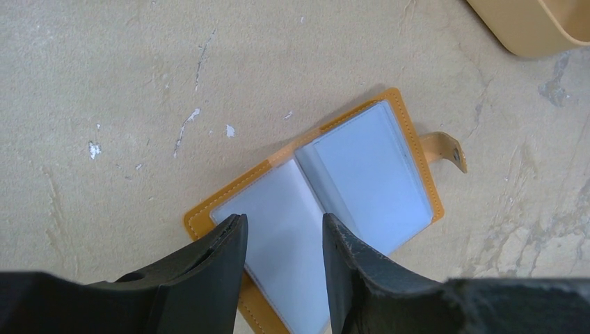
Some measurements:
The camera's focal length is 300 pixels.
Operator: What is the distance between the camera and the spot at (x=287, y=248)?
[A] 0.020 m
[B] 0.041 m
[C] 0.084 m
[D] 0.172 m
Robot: D
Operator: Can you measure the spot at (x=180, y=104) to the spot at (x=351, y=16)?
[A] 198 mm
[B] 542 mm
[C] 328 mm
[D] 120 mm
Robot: D
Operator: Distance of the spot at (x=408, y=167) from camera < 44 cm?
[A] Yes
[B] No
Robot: A
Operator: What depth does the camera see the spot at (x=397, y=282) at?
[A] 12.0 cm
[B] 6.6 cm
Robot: B
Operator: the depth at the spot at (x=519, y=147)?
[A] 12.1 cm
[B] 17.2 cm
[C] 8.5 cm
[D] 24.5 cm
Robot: D
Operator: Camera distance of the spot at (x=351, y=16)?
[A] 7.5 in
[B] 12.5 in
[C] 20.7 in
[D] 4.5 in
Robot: A
